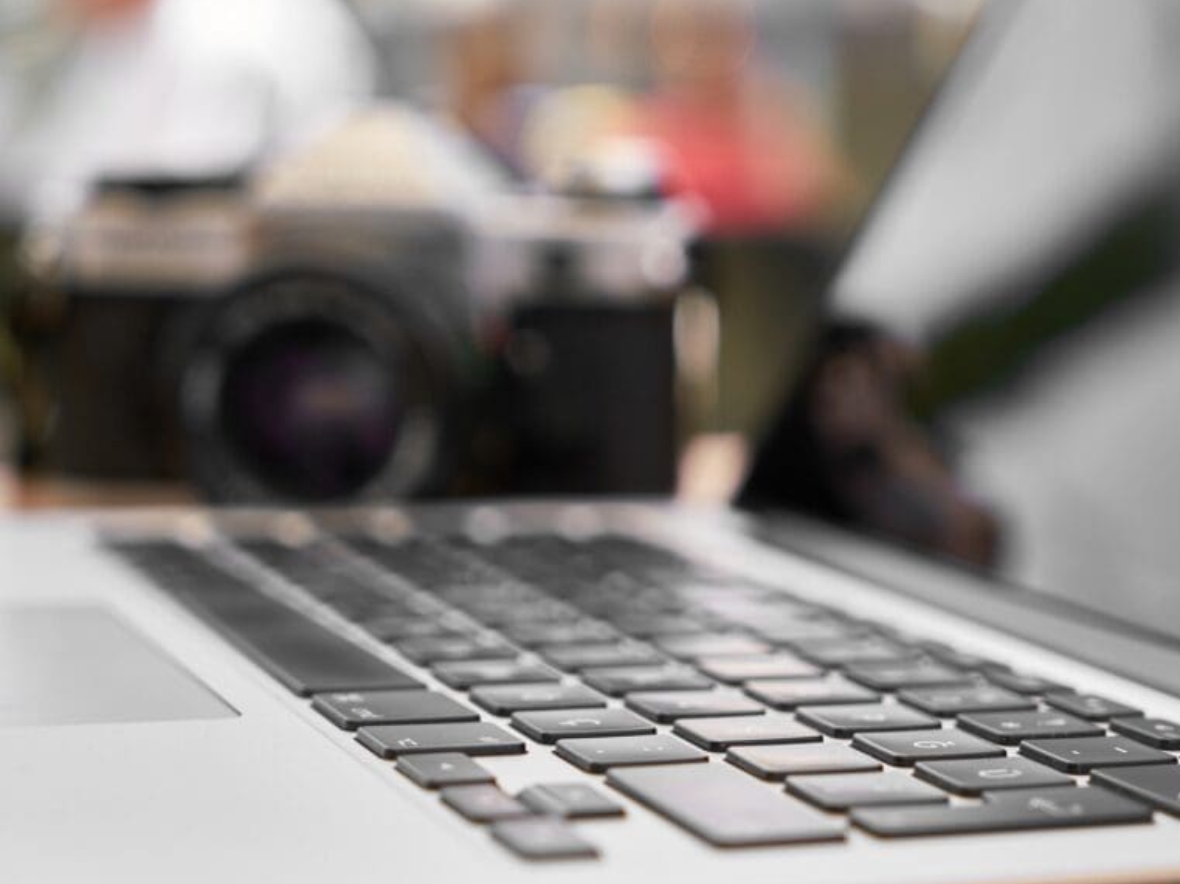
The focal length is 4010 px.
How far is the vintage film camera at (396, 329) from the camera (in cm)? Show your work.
Endpoints: (17, 316), (683, 295)
Actual size ≈ 15.5 cm
Size in pixels = sqrt((683 - 17)^2 + (316 - 295)^2) = 666 px
Distance = focal length * actual size / size in pixels = 4010 * 15.5 / 666 = 93.3 cm
